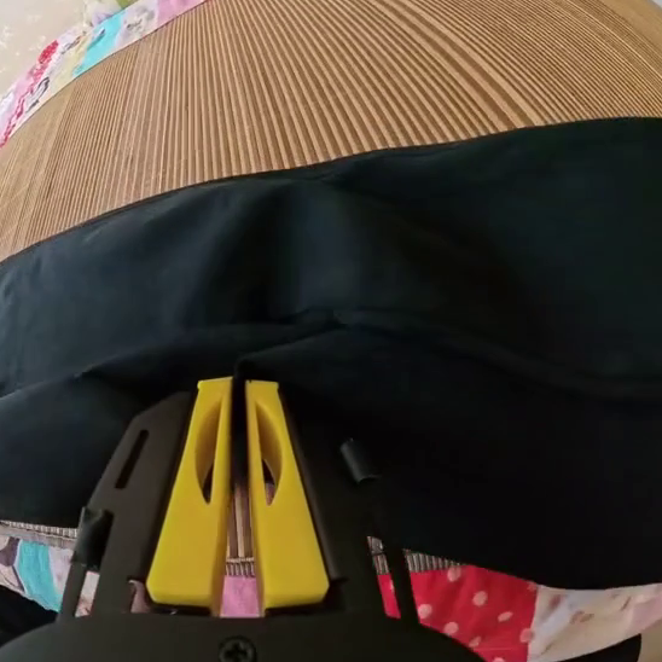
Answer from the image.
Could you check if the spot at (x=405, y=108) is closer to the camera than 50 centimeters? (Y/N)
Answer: Y
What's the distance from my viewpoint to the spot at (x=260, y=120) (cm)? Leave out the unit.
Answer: 29.7
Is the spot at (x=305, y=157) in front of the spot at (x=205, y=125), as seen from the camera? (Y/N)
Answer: Y
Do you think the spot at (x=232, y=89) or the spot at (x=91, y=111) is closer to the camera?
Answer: spot at (x=232, y=89)
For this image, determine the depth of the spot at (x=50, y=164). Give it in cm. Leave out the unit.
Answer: 41.1
